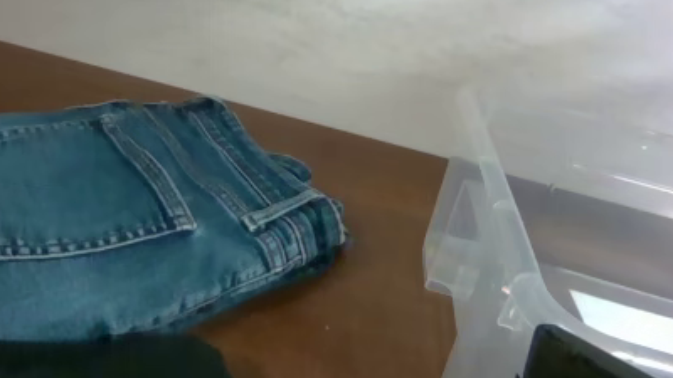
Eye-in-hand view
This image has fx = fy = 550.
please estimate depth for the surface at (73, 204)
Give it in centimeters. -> 30.3cm
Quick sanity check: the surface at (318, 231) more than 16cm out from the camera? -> Yes
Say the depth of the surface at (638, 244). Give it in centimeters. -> 48.6cm
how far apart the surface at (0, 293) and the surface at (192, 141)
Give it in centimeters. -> 20.1cm
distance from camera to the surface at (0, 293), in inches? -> 9.7in
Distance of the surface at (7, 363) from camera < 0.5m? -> Yes
